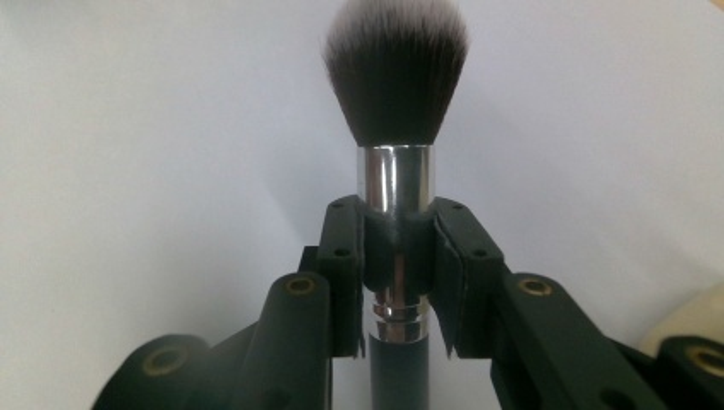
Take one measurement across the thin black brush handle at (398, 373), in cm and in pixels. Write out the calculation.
Real size ≈ 1.4 cm
Opposite edges: (371, 373), (427, 373)
Apparent size = 427 - 371 = 56 px
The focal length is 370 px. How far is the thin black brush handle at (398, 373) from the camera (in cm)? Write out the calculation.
Distance = focal length * real size / apparent size = 370 * 1.4 / 56 = 9.2 cm
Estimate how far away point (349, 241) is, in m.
0.078
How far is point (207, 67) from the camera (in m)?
0.210
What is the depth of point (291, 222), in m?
0.173
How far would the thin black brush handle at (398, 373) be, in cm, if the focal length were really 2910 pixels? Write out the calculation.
Distance = focal length * real size / apparent size = 2910 * 1.4 / 56 = 72.7 cm
